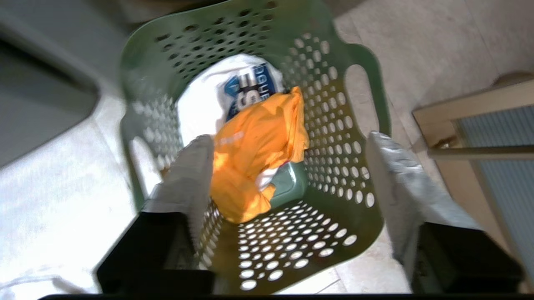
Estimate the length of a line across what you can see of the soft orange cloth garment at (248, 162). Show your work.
True size ≈ 28.5 cm
Opposite edges: (218, 208), (299, 87)
Size in pixels = √((299 - 218)² + (208 - 87)²) = 146 px
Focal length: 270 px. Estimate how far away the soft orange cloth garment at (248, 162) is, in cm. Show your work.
Distance = focal length × true size / size in pixels = 270 × 28.5 / 146 = 52.7 cm
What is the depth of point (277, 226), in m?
0.502
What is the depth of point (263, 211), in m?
0.557
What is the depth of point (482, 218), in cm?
62.6
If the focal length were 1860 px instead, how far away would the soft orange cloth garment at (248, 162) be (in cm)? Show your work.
Distance = focal length × true size / size in pixels = 1860 × 28.5 / 146 = 363.1 cm
